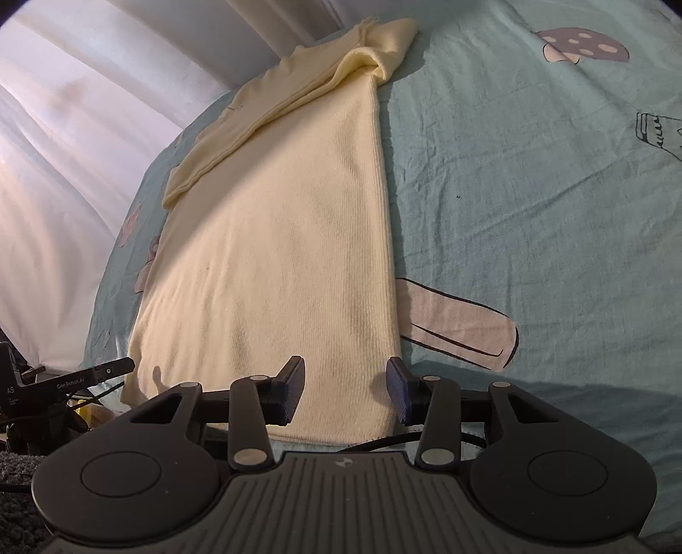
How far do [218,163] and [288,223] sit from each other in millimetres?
246

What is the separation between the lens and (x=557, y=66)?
6.47 inches

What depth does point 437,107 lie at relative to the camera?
0.219 meters

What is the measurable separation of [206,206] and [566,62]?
42.0 cm

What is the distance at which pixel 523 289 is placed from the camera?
0.470ft

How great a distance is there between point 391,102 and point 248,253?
0.623ft

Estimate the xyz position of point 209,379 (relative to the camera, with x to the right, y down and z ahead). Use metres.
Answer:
(-0.114, 0.075, 0.243)

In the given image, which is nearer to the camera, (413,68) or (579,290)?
(579,290)

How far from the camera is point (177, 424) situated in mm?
63

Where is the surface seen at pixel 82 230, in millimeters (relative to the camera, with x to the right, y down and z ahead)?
(-729, -162, 650)

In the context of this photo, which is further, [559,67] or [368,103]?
[368,103]

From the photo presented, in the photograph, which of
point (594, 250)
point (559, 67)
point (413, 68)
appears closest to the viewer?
point (594, 250)

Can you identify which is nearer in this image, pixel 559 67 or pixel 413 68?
pixel 559 67

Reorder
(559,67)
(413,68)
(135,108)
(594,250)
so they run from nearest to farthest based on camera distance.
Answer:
(594,250) → (559,67) → (413,68) → (135,108)

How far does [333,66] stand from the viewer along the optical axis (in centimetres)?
30.8

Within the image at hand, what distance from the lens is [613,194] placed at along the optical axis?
0.408 feet

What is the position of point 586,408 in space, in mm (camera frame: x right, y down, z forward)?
(109, 54, 107)

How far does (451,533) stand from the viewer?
0.121 feet

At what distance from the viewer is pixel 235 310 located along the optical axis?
254 mm

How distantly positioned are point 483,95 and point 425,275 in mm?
158

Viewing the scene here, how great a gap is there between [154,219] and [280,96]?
0.332 metres

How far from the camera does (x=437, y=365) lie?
0.154m

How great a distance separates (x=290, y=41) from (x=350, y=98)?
34.4 cm
